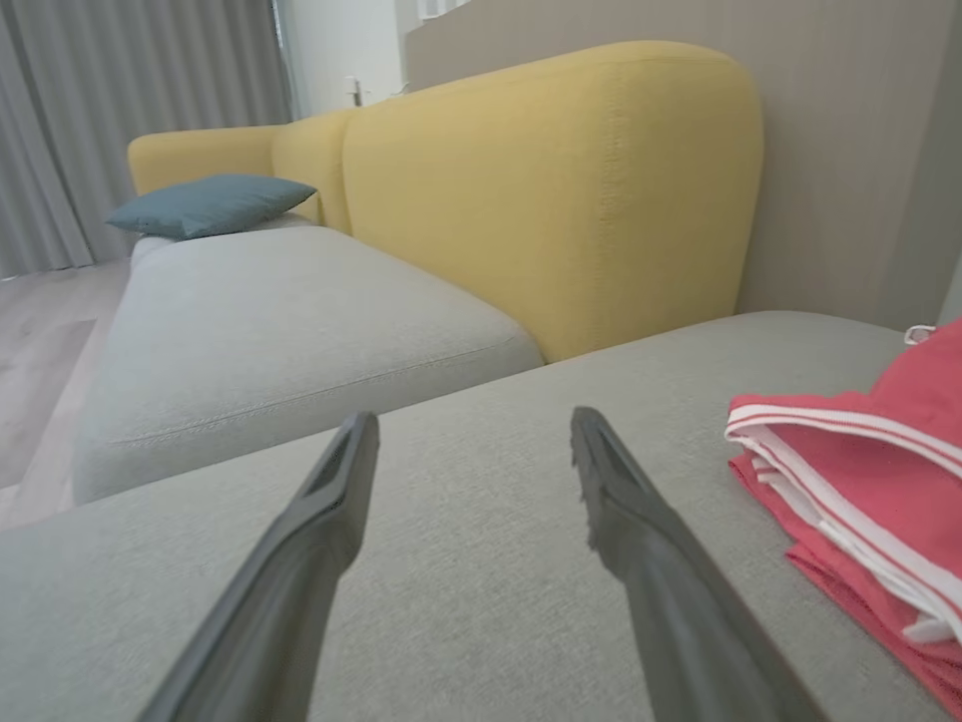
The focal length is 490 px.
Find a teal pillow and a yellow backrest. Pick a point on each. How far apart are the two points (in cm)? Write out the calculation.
Teal pillow: pixel (218, 204), depth ≈ 143.3 cm
Yellow backrest: pixel (553, 178), depth ≈ 62.8 cm
Difference in the image plane ≈ 89.4 cm
Depth difference = 143.3 - 62.8 = 80.5 cm
Straight-line distance = √(difference in the image plane² + depth difference²) = √(89.4² + 80.5²) = 120.3 cm
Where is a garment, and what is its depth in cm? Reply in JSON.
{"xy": [932, 479], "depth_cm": 21.6}
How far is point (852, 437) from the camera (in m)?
0.244
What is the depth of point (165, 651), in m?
0.212
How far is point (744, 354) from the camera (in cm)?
46.3
